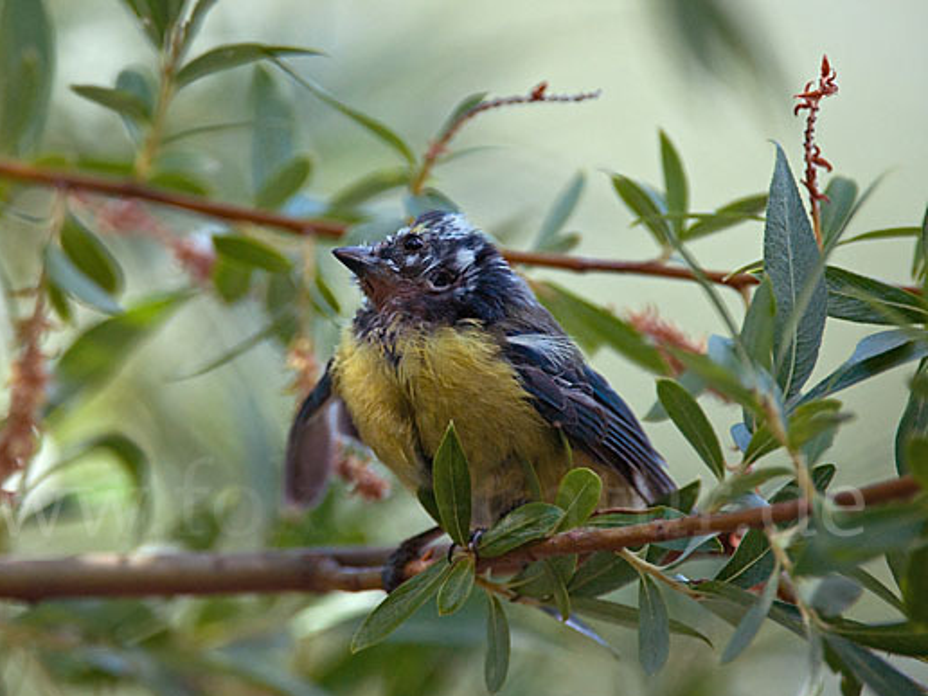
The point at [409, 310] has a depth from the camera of 33.5 centimetres.
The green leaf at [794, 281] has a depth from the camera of 25.7 centimetres.
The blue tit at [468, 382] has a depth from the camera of 31.5 centimetres.
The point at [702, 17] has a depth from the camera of 40.0 centimetres.
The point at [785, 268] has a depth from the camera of 25.8 centimetres.
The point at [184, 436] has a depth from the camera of 43.7 centimetres.
